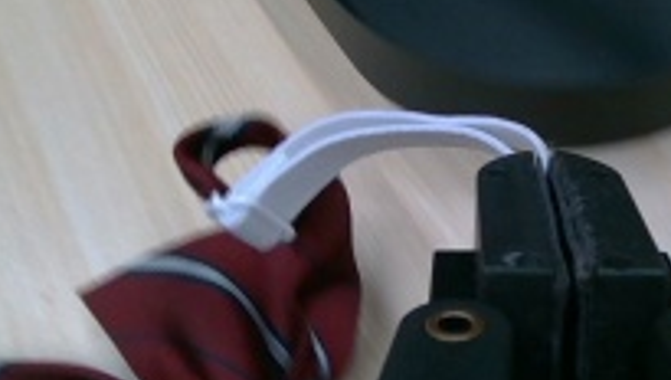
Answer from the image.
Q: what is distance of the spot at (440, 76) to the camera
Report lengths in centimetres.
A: About 17.7cm.
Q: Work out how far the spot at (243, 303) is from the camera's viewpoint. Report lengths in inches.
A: About 6.6in from the camera.
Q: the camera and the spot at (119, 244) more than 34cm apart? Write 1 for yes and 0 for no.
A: 0
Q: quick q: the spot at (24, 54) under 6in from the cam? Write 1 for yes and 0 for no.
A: 0
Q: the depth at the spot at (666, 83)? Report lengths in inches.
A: The depth is 6.3in.
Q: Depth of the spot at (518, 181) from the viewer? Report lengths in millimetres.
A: Its depth is about 93mm.
